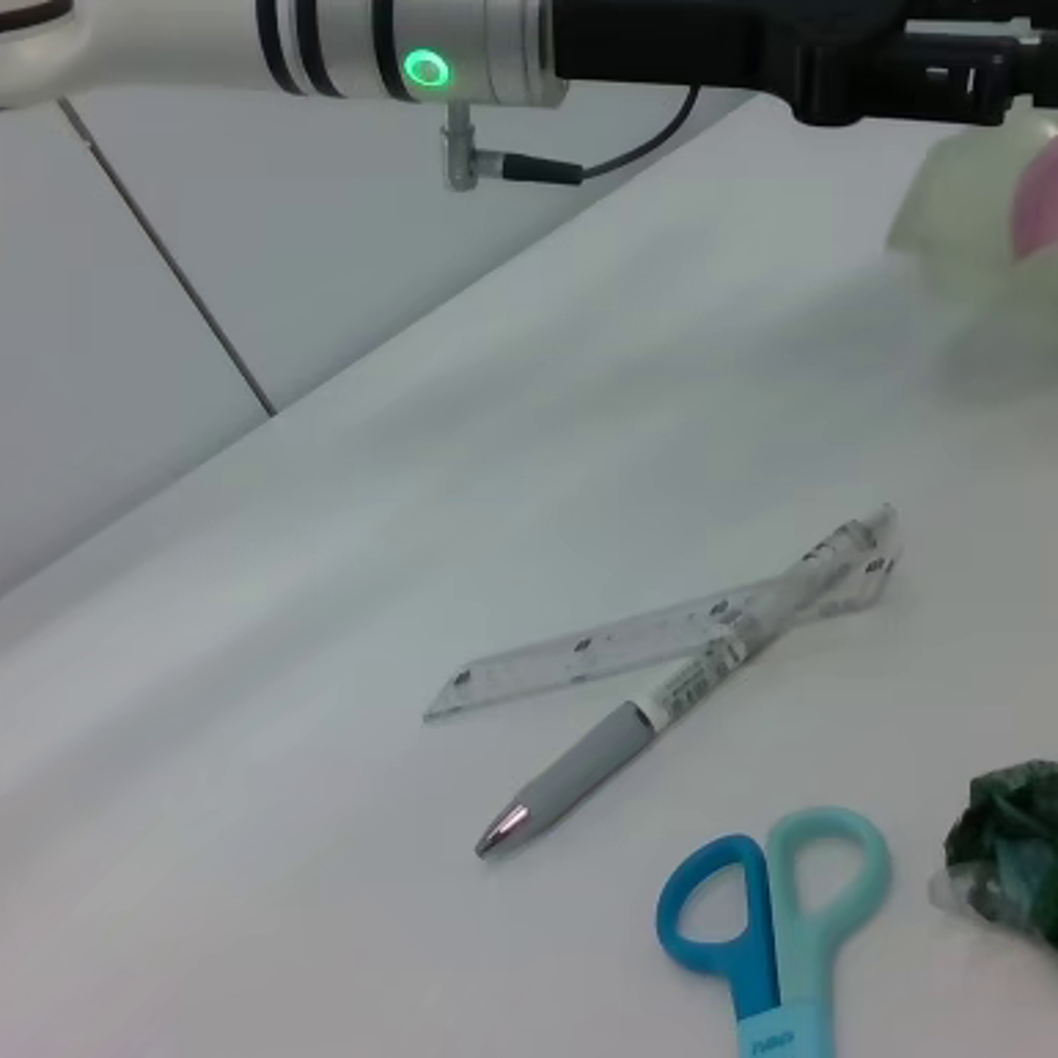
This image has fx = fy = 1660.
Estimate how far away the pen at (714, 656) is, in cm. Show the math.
True span: about 14.8 cm
Endpoints: (478, 855), (891, 509)
Span in pixels = sqrt((891 - 478)^2 + (855 - 509)^2) = 539 px
Distance = focal length * true span / span in pixels = 1660 * 14.8 / 539 = 45.6 cm
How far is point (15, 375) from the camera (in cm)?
81.5
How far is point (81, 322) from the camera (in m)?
0.822
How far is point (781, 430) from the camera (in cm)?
55.4
